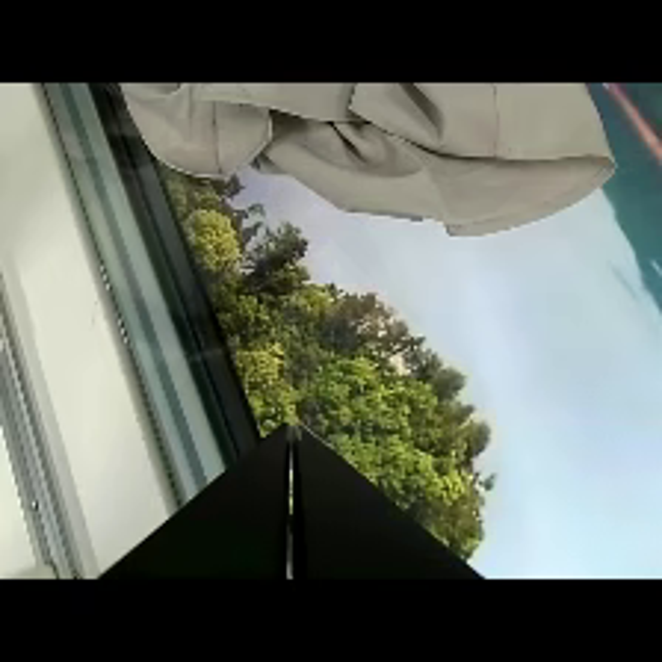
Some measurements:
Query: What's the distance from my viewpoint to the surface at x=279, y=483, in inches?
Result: Close to 5.5 inches.
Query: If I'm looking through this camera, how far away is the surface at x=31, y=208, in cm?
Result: The depth is 55.0 centimeters.
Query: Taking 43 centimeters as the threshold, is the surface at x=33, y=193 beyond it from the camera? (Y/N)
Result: Y.
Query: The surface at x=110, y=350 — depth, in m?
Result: About 0.490 meters from the camera.
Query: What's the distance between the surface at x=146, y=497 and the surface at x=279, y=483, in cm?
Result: Close to 33.6 centimeters.
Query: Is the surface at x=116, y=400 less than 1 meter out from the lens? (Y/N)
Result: Y.
